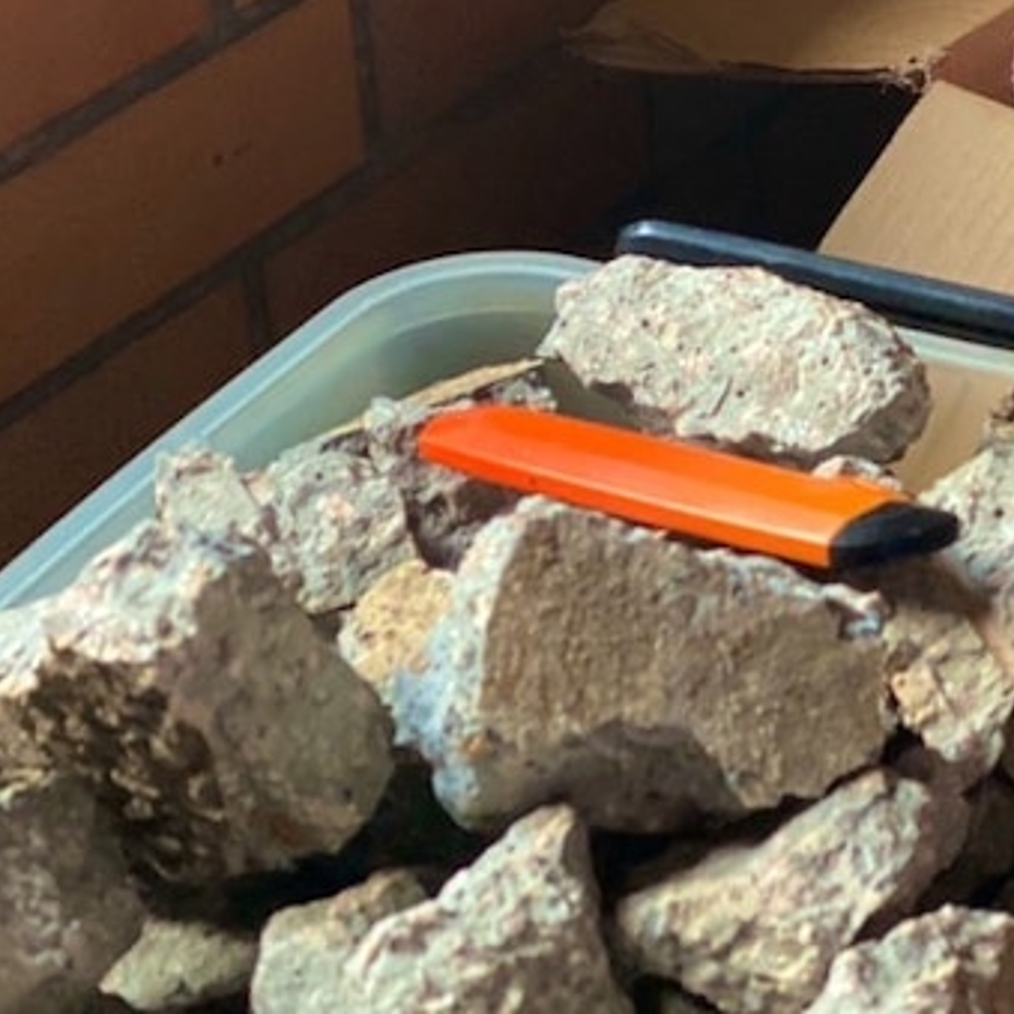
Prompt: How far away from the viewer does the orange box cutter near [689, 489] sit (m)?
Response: 1.216

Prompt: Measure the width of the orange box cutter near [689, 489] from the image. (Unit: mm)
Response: 23

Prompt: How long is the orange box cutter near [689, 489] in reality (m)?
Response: 0.143

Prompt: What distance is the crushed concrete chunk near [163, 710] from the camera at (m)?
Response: 1.131

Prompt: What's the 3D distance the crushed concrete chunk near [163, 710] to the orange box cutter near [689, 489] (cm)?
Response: 15.8

